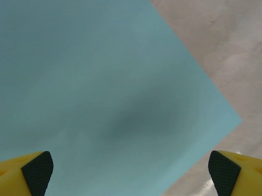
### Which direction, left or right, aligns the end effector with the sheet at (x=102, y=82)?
I'm going with left.

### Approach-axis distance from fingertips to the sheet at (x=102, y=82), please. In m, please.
Roughly 0.044 m.

